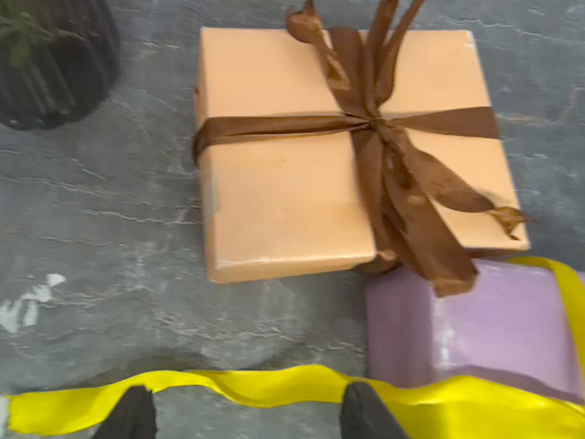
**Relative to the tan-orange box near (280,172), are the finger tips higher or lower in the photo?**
In the photo, the finger tips appear lower than the tan-orange box near (280,172).

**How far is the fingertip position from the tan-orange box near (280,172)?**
The straight-line distance between the gripper tips and the tan-orange box near (280,172) is 12.9 cm.

